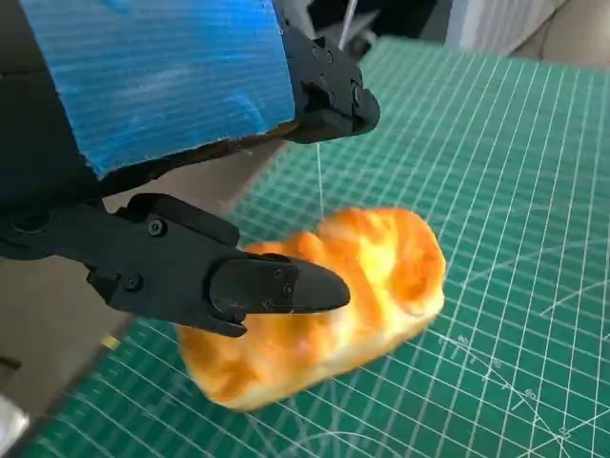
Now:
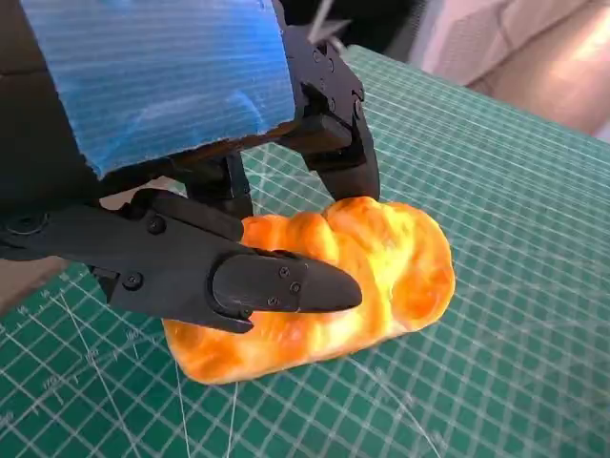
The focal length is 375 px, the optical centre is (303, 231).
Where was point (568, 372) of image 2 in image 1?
out of view
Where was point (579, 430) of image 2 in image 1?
out of view
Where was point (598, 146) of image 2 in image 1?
out of view
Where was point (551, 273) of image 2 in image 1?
out of view
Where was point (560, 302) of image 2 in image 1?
out of view
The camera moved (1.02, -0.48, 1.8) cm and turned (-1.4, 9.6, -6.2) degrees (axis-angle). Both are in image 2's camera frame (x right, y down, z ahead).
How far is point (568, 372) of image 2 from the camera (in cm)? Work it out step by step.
Same point in image 1: out of view, so can't triangulate
Depth ≈ 16.1 cm
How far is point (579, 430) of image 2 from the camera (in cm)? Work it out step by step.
Same point in image 1: out of view, so can't triangulate
Depth ≈ 14.9 cm
